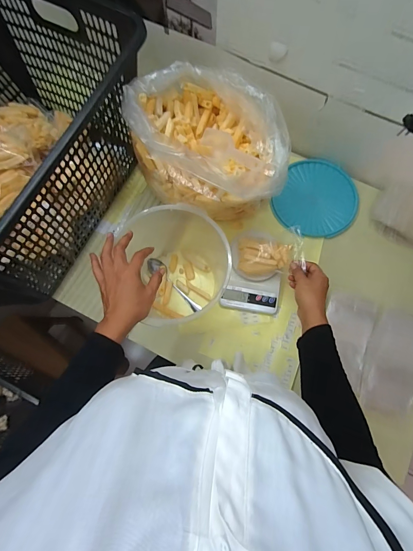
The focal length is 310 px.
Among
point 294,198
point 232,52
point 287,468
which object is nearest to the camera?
point 287,468

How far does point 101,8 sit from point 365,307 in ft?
2.408

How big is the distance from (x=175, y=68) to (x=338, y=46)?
28.3 cm

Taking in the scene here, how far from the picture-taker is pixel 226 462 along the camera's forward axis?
0.229 m

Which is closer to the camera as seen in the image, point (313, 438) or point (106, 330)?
point (313, 438)

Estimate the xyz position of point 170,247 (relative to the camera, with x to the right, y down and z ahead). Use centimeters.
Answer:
(-8.4, -6.7, 72.4)

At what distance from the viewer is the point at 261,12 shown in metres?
0.529

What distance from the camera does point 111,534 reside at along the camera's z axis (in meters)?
0.179

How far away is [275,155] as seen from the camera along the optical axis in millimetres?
505

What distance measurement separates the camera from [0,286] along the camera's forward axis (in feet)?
1.706

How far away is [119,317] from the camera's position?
0.469 metres

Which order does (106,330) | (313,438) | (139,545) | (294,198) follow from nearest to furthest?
(139,545)
(313,438)
(106,330)
(294,198)

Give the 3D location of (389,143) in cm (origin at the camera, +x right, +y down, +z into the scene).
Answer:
(38.8, -28.0, 64.5)

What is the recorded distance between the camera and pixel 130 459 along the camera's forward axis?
0.223 m

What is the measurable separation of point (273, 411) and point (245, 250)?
0.416 m

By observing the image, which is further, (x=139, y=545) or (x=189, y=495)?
(x=189, y=495)

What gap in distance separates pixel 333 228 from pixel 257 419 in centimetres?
57.6

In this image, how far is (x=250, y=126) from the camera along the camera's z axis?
0.539 m

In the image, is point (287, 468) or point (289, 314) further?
point (289, 314)

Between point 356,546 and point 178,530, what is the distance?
0.383 feet

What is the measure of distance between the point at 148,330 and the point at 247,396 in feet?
1.343

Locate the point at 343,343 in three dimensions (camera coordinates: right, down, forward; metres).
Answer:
(0.290, 0.142, 0.640)

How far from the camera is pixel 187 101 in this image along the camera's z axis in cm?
58.8
